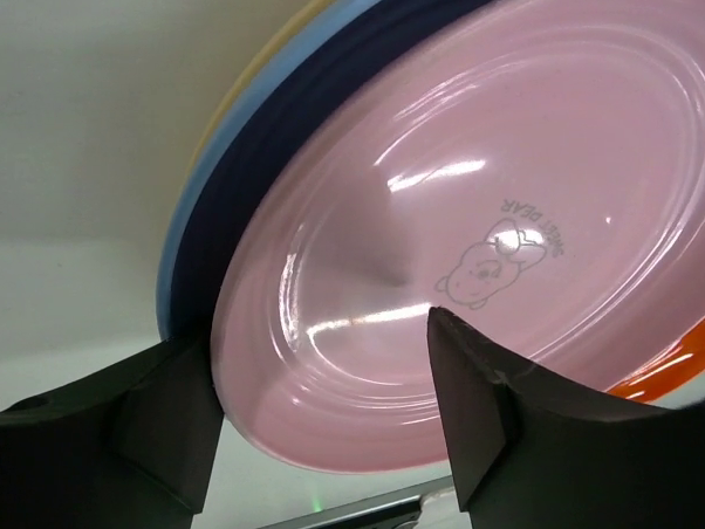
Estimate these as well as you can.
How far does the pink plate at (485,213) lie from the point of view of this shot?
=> around 15.5 cm
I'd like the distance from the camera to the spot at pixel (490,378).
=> around 8.6 cm
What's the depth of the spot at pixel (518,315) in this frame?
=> around 19.5 cm
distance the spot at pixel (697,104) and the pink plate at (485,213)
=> around 7.2 cm
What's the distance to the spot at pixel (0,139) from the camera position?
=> around 11.0 cm
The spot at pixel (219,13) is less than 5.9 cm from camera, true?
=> no
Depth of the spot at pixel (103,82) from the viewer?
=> around 10.8 cm
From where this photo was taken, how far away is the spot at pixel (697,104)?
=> around 14.4 cm
